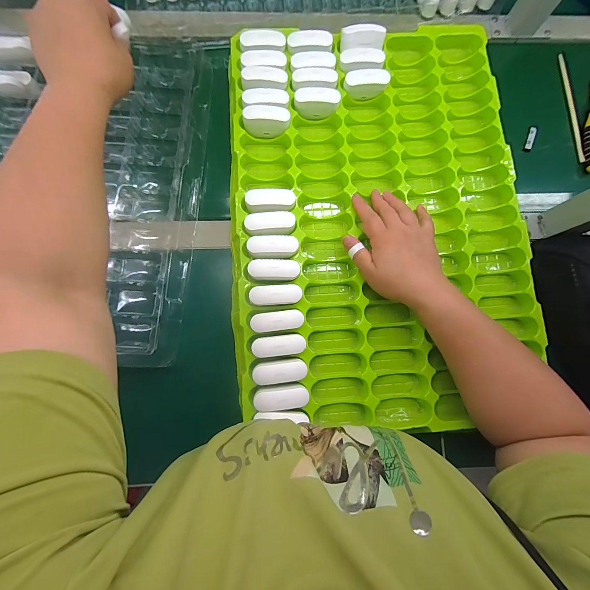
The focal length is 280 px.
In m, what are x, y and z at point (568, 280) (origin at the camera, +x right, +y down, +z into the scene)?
(0.342, -0.018, 0.347)

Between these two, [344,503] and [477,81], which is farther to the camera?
[477,81]

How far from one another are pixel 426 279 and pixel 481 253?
13.8 centimetres

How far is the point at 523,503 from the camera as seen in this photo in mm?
230

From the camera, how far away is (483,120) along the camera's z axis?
40.8 centimetres

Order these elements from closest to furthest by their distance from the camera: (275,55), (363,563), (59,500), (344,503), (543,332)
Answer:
(59,500), (363,563), (344,503), (543,332), (275,55)

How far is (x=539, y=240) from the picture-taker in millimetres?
387

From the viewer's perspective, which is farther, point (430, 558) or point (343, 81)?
point (343, 81)

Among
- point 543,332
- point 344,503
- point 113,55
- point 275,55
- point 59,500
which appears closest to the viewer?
point 59,500

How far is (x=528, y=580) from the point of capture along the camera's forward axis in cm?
16.8

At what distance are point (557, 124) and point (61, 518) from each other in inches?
28.60

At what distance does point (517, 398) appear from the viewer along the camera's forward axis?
0.912ft

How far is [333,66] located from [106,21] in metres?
0.278

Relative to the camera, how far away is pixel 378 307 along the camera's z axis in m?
0.387

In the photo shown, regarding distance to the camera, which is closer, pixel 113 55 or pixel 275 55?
pixel 113 55

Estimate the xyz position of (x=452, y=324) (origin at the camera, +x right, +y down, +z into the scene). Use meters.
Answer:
(0.170, 0.032, 0.298)

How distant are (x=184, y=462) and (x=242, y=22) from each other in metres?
0.576

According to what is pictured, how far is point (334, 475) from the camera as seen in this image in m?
0.243

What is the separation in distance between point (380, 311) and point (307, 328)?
0.362 feet

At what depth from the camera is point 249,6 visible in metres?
0.433

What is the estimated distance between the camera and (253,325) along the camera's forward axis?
33.5 cm

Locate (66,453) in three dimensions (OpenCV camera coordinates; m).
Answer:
(-0.124, 0.086, 0.150)

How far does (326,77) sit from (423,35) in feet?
0.557
